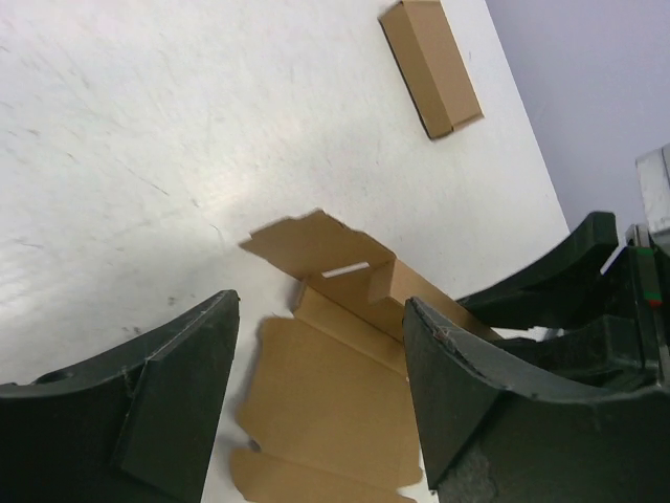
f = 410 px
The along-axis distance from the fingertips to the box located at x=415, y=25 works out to three hundred thirty-two millimetres.
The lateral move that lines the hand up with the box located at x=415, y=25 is seventy-eight millimetres to the right.
